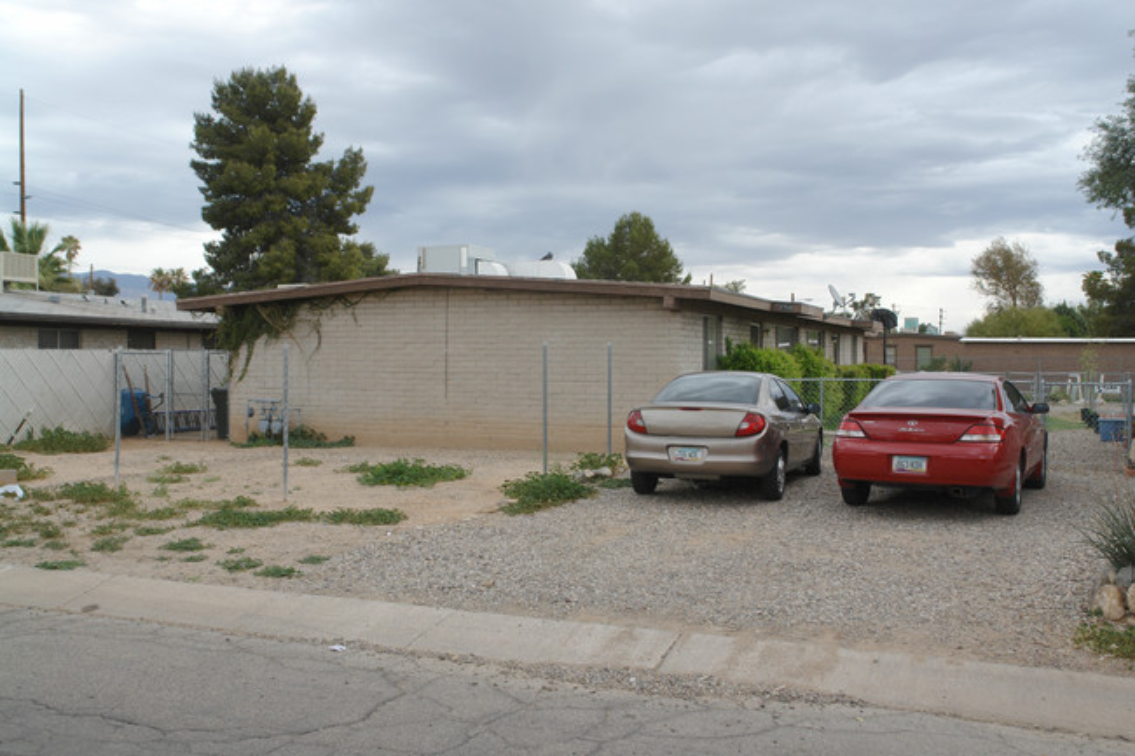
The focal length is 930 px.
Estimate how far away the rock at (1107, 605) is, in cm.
602.3
